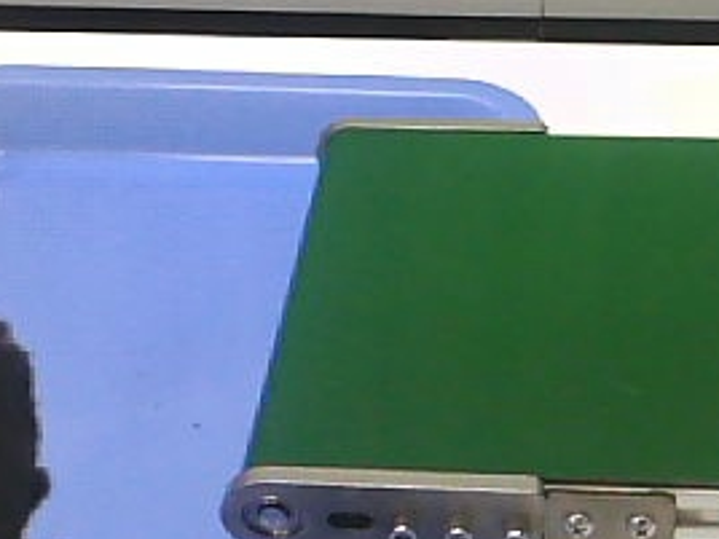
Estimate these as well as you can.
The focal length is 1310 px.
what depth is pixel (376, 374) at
37.2 cm.
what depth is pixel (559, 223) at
41.7 cm.
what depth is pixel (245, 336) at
48.0 cm.
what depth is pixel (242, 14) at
64.3 cm.
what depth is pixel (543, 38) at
63.2 cm.
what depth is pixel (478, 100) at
53.8 cm.
